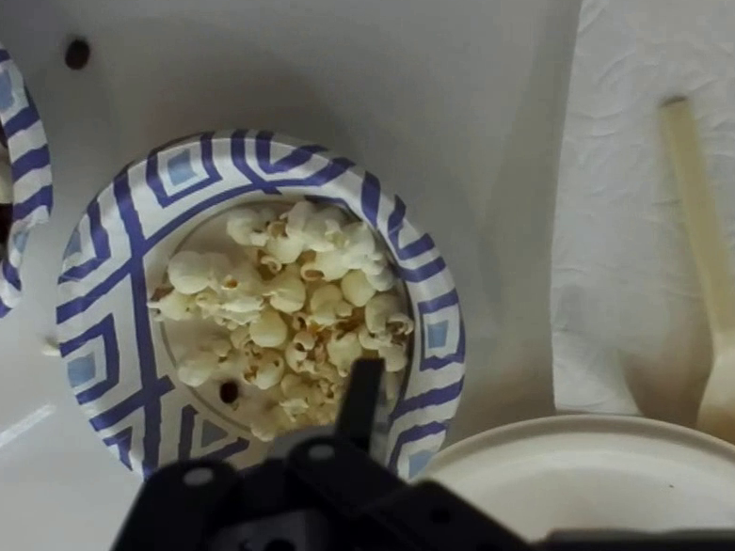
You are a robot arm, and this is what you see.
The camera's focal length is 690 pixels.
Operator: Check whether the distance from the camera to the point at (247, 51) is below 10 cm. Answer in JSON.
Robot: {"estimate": false}
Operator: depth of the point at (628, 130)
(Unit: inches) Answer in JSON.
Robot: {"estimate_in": 9}
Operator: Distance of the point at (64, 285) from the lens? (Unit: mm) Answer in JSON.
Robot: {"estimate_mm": 260}
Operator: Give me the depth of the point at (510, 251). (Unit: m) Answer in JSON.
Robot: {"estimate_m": 0.26}
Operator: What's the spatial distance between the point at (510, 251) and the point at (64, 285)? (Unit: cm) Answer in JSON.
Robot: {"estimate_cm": 16}
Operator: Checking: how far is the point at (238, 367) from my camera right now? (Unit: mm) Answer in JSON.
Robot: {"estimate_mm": 292}
